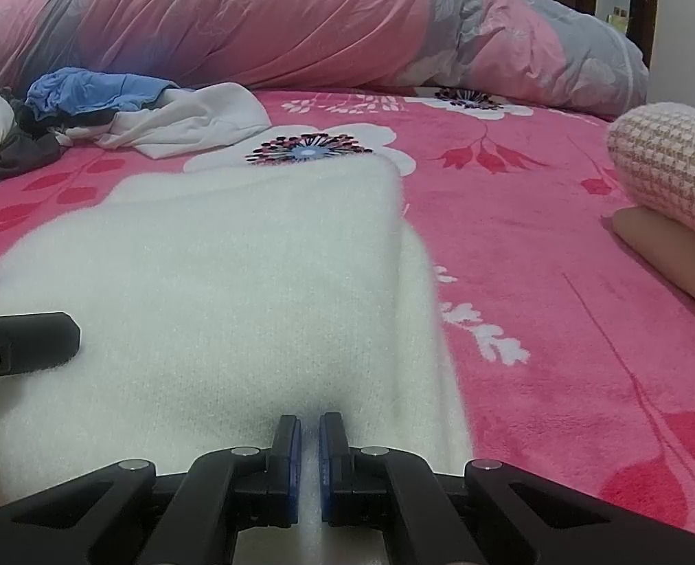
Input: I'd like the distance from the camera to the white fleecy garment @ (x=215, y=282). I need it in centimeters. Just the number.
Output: 19.1
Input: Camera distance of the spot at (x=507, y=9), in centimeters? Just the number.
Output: 83.4
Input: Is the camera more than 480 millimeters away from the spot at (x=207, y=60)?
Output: yes
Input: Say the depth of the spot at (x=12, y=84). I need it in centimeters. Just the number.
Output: 63.5
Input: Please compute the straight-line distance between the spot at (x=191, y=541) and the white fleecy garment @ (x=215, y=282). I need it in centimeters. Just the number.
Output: 13.7
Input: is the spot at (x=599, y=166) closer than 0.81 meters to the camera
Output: yes
